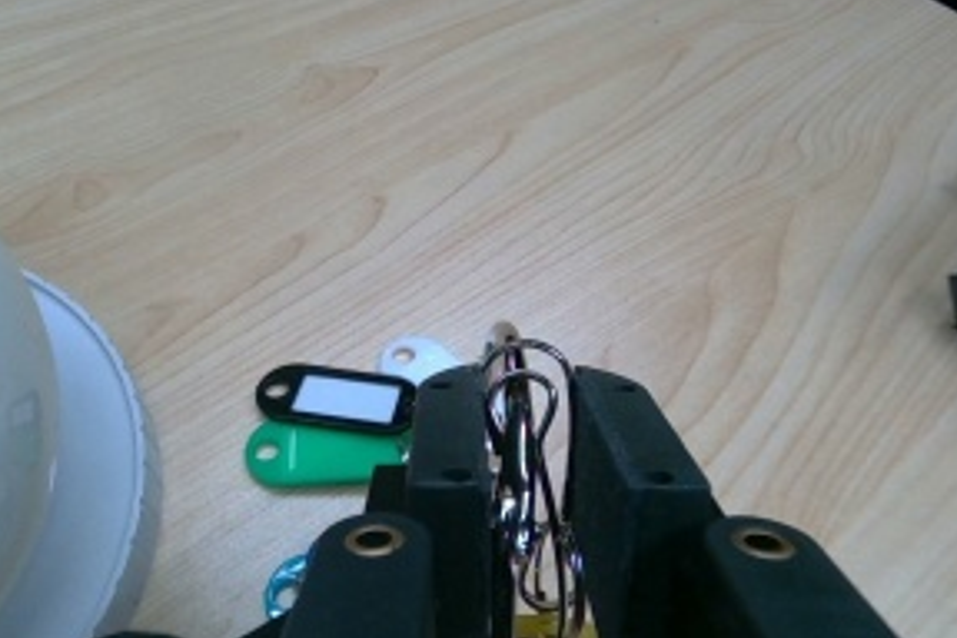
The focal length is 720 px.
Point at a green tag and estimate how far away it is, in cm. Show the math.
Pixel: (300, 456)
Edge pixels: (327, 430), (327, 483)
Size in the image = 483 − 430 = 53 px
Physical size ≈ 1.5 cm
Depth = focal length × physical size / size in the image = 720 × 1.5 / 53 = 20.4 cm
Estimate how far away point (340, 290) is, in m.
0.229
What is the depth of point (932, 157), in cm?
30.6
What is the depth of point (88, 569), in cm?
16.1
